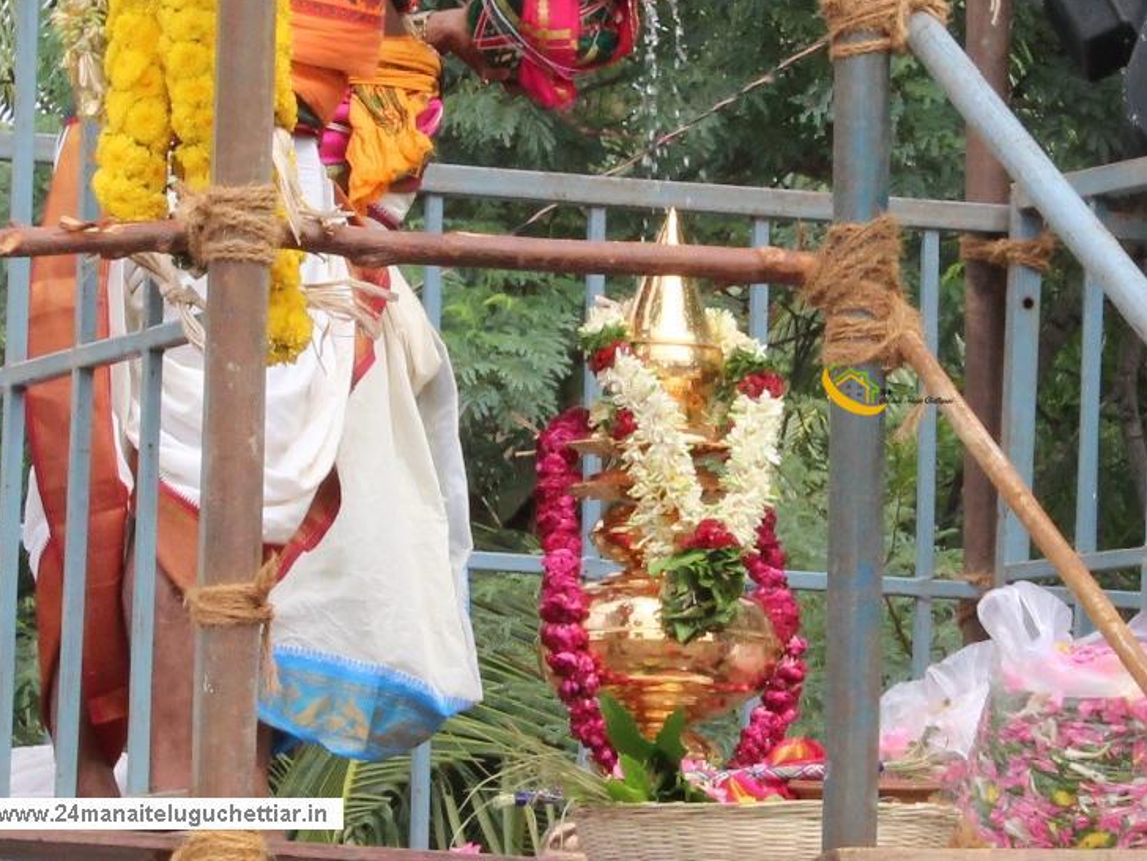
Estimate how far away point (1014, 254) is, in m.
10.629
